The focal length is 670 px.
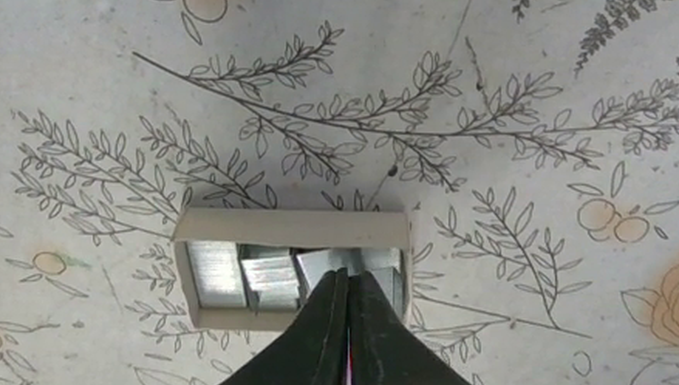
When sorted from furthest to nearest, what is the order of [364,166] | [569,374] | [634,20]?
[569,374]
[364,166]
[634,20]

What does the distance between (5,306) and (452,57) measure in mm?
141

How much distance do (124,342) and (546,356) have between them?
12.2 cm

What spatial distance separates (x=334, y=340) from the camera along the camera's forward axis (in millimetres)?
100

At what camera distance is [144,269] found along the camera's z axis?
0.584 ft

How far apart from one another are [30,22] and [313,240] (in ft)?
0.248

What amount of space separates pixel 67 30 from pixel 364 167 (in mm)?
70

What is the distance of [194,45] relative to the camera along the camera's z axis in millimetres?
140

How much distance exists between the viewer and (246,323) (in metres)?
0.170

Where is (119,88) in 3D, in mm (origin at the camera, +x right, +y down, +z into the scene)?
(-48, -23, 147)

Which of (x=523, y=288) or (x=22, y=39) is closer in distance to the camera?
(x=22, y=39)

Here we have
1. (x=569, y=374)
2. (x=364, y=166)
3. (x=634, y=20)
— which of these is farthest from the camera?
(x=569, y=374)

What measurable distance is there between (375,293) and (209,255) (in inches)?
2.06

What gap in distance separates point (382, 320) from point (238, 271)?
0.061 m

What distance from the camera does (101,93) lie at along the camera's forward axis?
0.148m

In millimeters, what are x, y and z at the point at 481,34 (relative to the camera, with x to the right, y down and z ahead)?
(29, -32, 136)

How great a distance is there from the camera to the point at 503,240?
16.6 centimetres

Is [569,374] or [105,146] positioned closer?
[105,146]

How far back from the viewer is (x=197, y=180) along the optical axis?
16.0cm

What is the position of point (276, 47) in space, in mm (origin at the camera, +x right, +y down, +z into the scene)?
(-13, -30, 140)

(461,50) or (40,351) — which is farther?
(40,351)

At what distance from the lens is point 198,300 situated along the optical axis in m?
0.173

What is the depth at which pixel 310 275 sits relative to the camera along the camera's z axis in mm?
159
